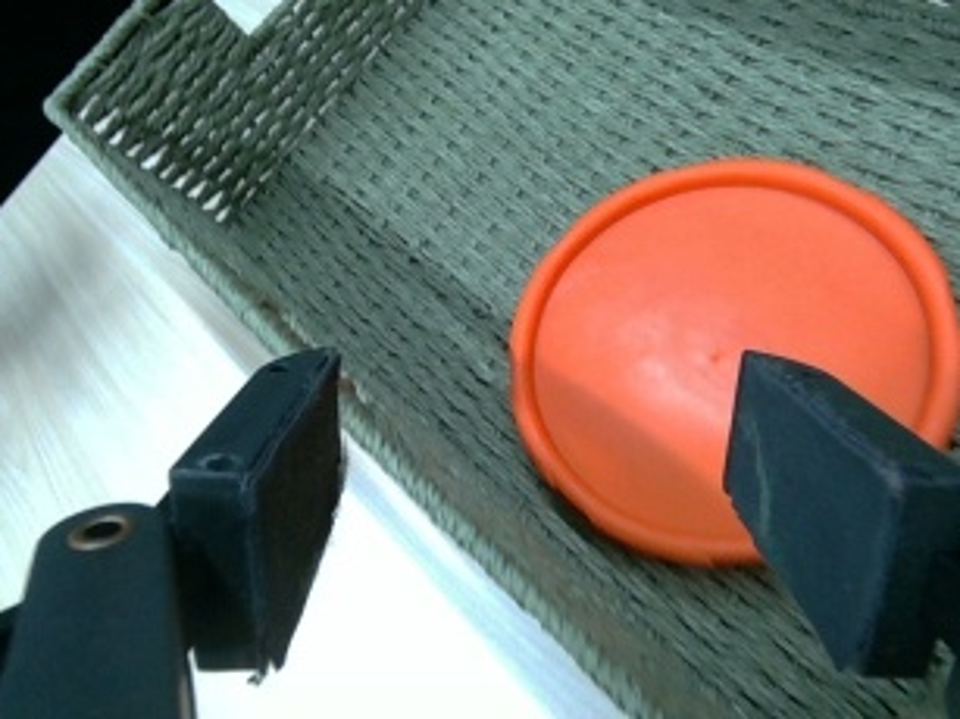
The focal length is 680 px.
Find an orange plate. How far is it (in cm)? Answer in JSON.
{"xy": [739, 257], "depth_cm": 24.9}
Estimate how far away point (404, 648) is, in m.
0.269
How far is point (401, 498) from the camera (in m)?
0.292
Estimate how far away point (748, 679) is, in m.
0.215
